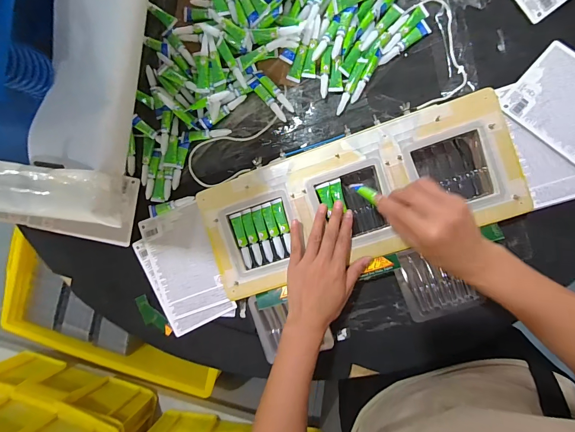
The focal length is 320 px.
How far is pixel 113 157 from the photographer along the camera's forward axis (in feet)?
1.245

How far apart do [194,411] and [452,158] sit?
2.445 feet

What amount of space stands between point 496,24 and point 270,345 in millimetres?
550

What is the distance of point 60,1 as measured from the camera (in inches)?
13.80

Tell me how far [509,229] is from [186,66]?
532 millimetres

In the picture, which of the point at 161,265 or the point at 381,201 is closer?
the point at 381,201

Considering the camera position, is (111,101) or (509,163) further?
(509,163)

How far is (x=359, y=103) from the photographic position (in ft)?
1.557

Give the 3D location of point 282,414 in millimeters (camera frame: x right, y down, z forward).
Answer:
(-6, 231, 379)

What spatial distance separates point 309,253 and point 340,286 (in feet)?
0.191

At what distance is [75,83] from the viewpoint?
14.02 inches

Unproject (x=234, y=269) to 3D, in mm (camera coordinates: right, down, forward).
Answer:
(-77, 77, 474)

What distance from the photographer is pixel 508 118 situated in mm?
438

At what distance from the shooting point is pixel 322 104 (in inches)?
19.00

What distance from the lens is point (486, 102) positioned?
0.419 metres

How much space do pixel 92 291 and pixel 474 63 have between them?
706 millimetres

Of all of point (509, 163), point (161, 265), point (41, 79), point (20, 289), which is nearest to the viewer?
point (41, 79)

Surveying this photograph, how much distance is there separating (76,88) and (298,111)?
0.280 metres

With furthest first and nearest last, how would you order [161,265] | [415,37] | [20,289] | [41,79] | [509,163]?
[20,289]
[161,265]
[415,37]
[509,163]
[41,79]

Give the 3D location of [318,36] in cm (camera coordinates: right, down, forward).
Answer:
(4.4, -25.6, 46.3)

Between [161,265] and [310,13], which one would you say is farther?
[161,265]

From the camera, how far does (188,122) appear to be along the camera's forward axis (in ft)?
1.648

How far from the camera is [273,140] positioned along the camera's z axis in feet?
1.639
